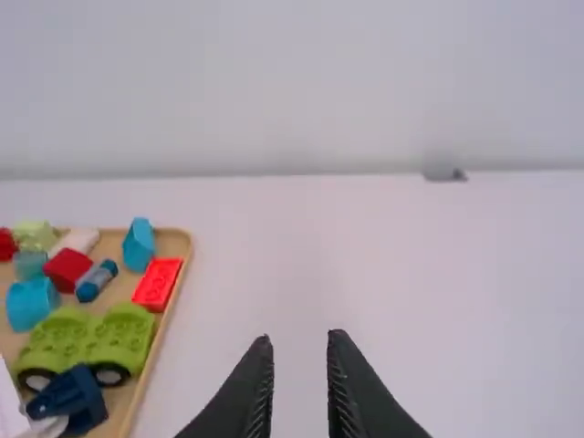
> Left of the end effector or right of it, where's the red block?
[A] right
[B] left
B
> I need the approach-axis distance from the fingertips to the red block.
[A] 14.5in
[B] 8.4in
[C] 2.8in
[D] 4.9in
B
